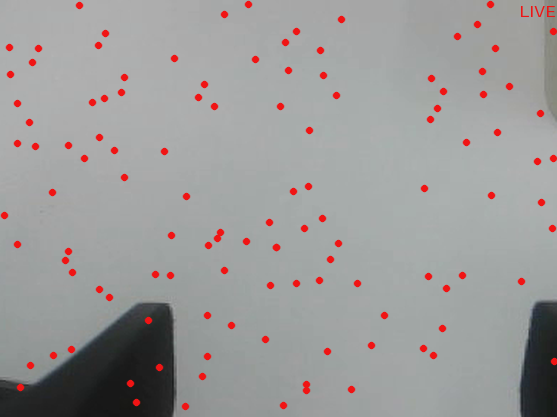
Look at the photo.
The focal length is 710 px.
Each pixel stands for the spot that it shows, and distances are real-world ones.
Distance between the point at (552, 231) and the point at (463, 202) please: 4.7 centimetres
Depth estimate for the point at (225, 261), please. 36.4 centimetres
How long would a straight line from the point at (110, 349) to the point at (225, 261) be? 26.3 centimetres
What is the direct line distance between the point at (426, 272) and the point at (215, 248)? 10.7 centimetres
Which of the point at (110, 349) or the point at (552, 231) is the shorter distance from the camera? the point at (110, 349)
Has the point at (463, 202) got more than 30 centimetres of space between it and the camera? yes
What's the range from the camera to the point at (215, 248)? 36.8 centimetres
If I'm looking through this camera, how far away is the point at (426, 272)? 35.1 centimetres
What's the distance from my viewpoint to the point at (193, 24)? 44.5 centimetres
